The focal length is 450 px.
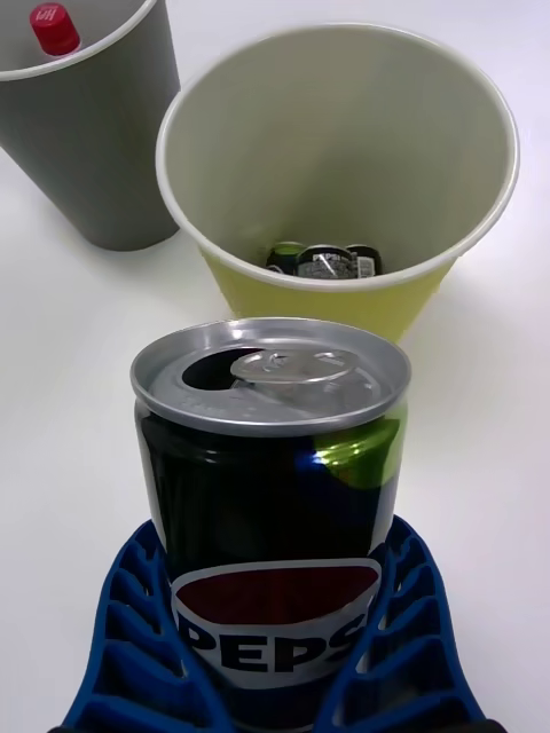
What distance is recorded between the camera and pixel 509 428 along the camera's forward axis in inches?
16.03

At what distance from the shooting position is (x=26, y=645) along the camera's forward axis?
35.9 centimetres

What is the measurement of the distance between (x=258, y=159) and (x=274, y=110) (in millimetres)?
40

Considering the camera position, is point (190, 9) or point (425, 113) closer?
point (425, 113)

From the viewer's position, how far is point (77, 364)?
46.2 centimetres

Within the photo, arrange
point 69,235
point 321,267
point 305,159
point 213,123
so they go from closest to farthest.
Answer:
point 213,123 → point 305,159 → point 321,267 → point 69,235

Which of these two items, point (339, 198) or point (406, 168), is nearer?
point (406, 168)

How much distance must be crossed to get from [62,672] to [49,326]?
0.323 meters

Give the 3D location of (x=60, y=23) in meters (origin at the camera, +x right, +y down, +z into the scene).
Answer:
(-0.164, -0.271, 0.347)

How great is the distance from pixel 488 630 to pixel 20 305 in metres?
0.548

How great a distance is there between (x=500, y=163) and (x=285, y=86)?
0.165 metres

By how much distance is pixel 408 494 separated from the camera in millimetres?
394

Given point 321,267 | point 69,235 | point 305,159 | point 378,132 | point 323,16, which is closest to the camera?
point 378,132

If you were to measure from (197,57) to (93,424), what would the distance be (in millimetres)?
534

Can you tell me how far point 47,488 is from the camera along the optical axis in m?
0.411

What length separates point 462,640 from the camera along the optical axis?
13.76 inches

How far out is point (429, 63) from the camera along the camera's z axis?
29.3 cm

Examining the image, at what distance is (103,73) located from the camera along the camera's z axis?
12.80 inches

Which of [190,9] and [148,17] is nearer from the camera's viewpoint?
[148,17]

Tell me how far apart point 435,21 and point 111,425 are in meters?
0.701

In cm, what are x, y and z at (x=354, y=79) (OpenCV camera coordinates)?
(6.1, -21.2, 32.4)

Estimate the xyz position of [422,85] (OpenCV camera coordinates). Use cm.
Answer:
(10.5, -19.6, 30.6)

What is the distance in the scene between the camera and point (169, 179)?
0.835ft
